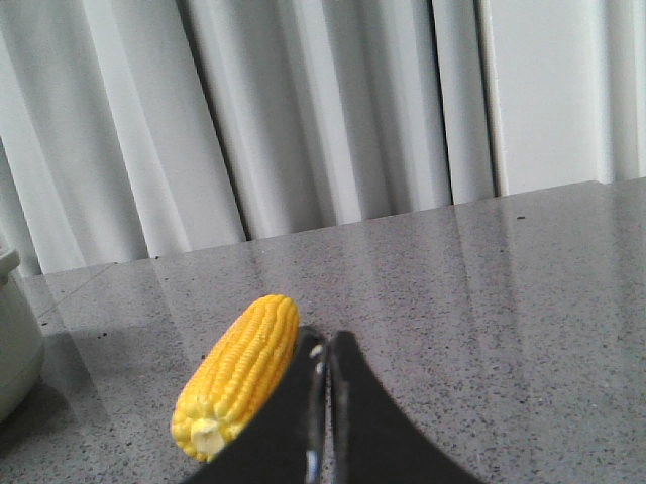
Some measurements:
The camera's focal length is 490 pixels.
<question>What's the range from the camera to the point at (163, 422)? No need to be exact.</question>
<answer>Roughly 32 centimeters from the viewpoint.</answer>
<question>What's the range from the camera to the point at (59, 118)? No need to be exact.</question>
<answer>Roughly 69 centimeters from the viewpoint.</answer>
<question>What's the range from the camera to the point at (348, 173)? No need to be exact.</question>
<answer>Roughly 69 centimeters from the viewpoint.</answer>
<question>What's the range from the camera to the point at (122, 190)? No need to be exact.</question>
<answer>Roughly 74 centimeters from the viewpoint.</answer>
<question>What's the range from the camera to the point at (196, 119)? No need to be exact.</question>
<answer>Roughly 67 centimeters from the viewpoint.</answer>
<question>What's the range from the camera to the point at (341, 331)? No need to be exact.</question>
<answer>Roughly 40 centimeters from the viewpoint.</answer>
